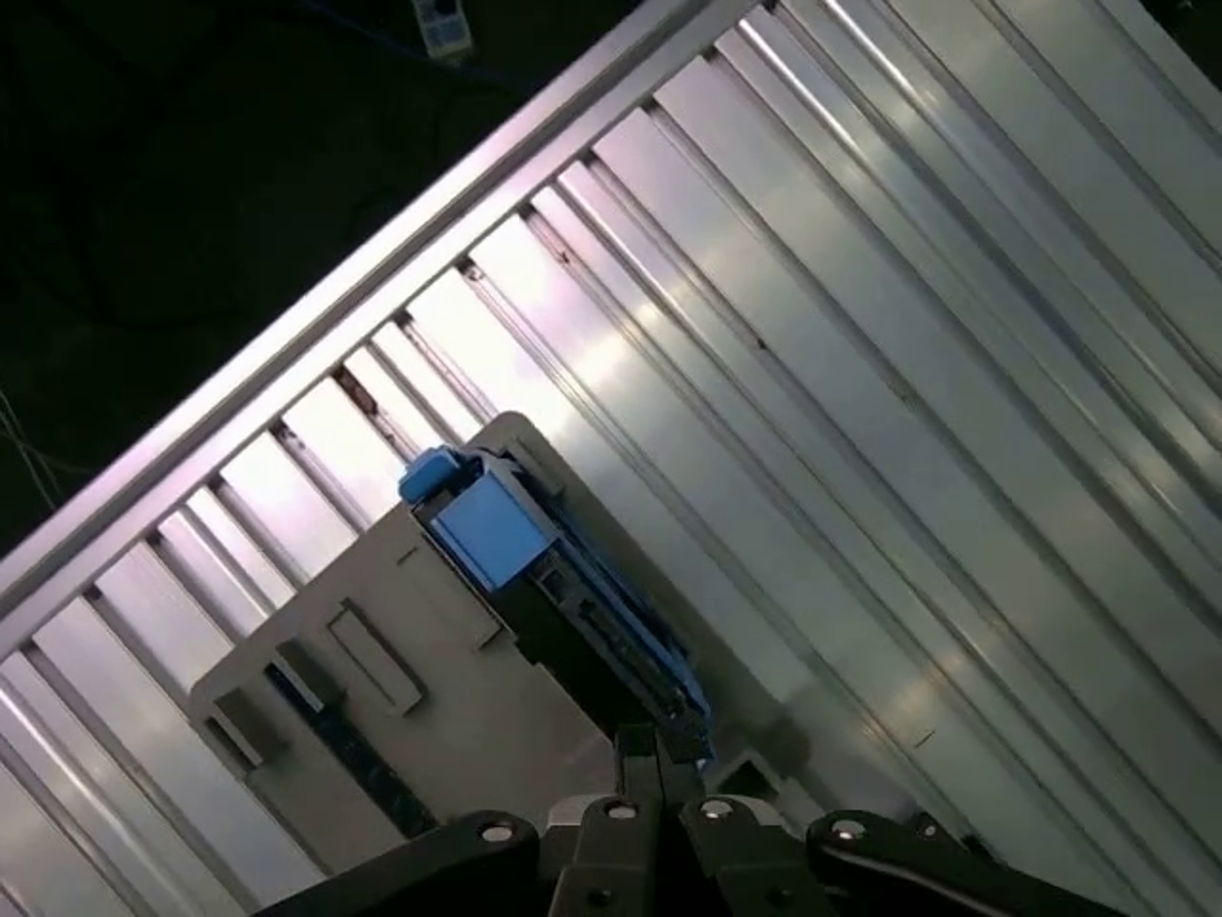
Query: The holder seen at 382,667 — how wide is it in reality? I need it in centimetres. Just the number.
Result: 2
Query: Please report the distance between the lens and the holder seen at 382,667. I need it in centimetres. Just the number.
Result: 35
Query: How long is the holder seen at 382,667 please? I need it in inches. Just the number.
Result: 2
